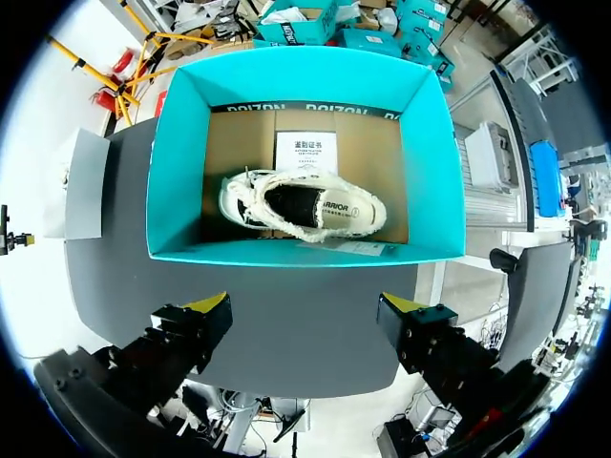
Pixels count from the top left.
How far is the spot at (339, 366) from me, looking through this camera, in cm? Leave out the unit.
35.5
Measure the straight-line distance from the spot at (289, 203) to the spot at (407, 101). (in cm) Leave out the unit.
28.4
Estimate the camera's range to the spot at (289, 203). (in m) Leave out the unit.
0.282
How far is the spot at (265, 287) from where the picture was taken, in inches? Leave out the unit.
13.7
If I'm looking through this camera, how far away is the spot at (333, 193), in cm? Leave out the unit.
29.7
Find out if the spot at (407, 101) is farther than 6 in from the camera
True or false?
true
